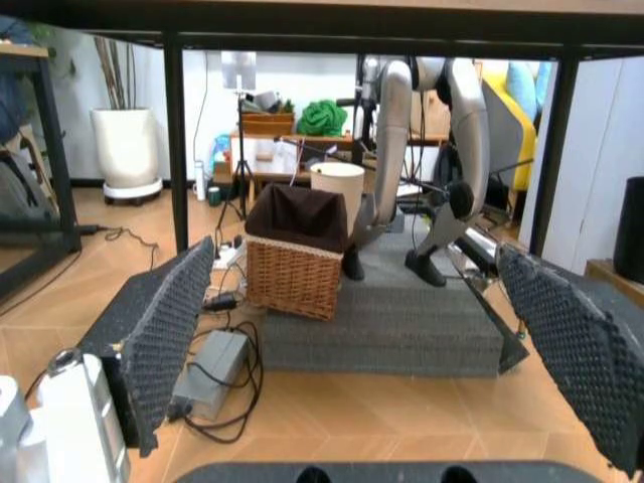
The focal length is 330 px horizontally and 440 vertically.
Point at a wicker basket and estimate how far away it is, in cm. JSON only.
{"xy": [294, 279], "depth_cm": 103.0}
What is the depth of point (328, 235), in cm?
136.9
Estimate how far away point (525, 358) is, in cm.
112.3
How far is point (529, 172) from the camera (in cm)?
199.0
